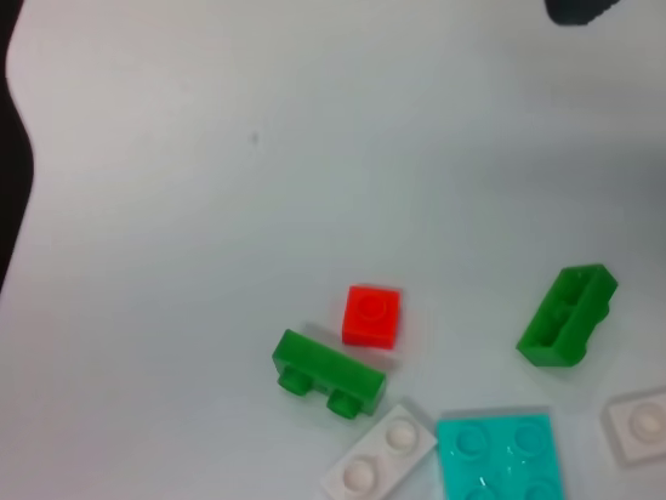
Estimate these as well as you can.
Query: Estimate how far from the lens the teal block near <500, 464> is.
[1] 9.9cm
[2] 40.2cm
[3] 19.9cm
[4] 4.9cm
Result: [3] 19.9cm
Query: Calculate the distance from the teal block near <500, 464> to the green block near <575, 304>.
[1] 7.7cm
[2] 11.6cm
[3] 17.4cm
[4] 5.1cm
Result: [4] 5.1cm
